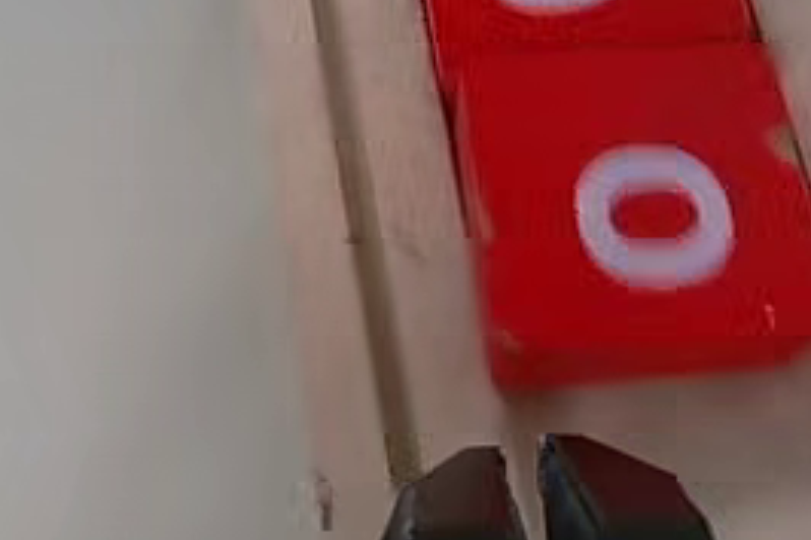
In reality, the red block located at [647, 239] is 0.03 m wide.
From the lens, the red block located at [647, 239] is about 0.11 m away.
